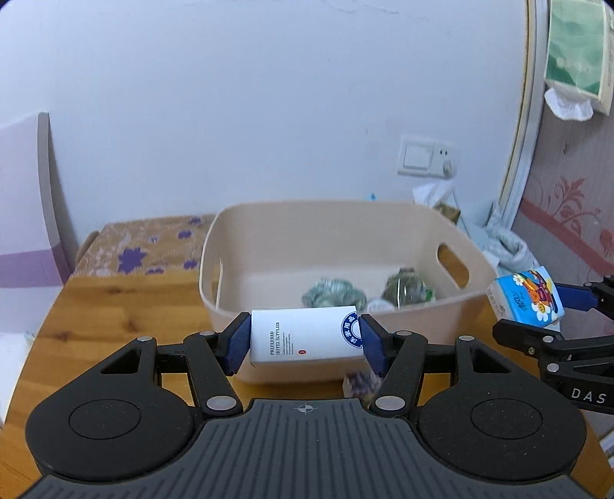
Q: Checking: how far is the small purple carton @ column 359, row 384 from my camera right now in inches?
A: 9.9 in
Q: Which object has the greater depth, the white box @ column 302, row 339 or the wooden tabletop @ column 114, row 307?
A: the wooden tabletop
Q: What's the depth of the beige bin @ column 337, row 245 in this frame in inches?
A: 16.1 in
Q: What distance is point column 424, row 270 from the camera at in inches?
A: 15.7 in
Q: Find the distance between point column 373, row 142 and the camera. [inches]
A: 22.5 in
